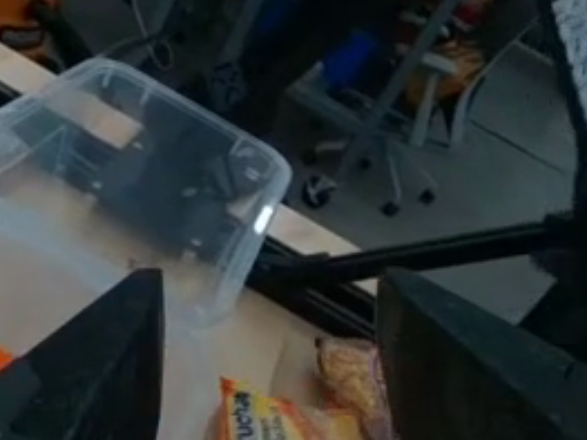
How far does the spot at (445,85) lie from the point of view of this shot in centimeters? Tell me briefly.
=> The spot at (445,85) appears at a camera distance of 300.5 cm.
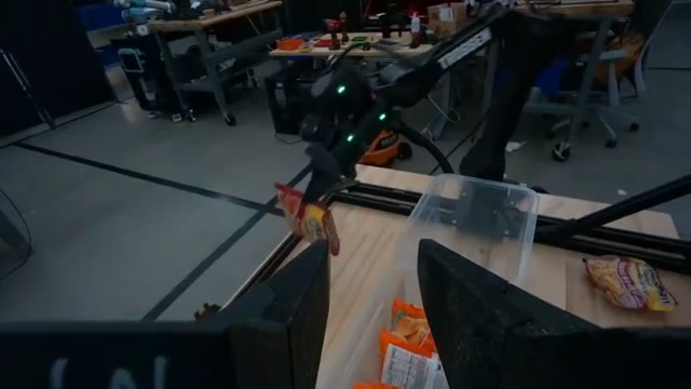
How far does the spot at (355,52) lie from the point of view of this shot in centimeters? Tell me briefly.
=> The spot at (355,52) appears at a camera distance of 290.0 cm.
